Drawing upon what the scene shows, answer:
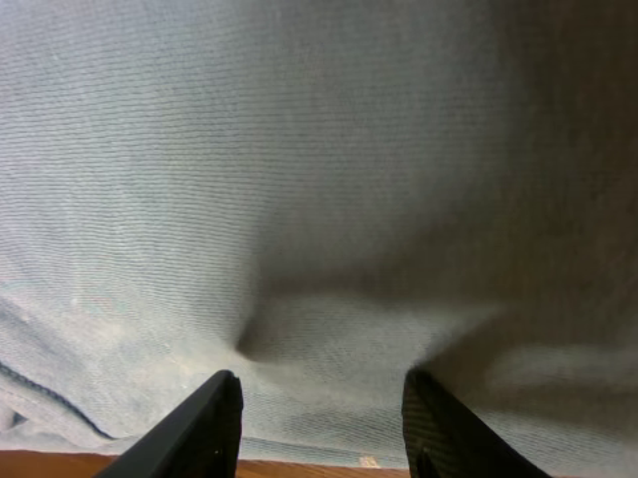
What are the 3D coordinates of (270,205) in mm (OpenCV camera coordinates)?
(-8, -6, 76)

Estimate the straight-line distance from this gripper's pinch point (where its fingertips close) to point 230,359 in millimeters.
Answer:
23

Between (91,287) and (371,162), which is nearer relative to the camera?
(371,162)

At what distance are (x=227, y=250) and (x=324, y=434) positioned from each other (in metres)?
0.065

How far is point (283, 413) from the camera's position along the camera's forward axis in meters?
0.114

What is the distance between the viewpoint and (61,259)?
9.4cm

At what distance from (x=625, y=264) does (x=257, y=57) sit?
6.9cm

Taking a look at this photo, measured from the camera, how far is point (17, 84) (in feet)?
0.256

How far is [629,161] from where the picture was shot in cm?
6.2

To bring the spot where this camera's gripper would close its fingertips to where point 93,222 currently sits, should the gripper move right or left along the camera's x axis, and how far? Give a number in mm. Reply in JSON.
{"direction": "left", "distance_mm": 46}

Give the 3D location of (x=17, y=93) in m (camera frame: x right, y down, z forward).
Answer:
(-0.055, -0.027, 0.079)

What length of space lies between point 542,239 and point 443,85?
0.103 feet

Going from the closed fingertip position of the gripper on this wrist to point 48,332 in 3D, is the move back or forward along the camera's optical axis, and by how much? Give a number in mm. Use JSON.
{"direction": "forward", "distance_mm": 18}

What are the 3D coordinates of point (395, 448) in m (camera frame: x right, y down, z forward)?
(0.020, 0.054, 0.111)

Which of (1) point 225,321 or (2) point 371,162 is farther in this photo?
(1) point 225,321

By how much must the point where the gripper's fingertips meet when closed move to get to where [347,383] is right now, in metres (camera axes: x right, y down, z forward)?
(0.007, -0.001, 0.006)

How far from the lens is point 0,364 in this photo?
13.0cm

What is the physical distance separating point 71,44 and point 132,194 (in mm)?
27

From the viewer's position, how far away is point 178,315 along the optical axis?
95 millimetres

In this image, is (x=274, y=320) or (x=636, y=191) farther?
(x=274, y=320)

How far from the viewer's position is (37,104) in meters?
0.078

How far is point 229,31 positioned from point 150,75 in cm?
1.5

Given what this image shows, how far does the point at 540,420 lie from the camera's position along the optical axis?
99 mm

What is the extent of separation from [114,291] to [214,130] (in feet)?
0.153

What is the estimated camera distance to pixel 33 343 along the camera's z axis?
4.65 inches
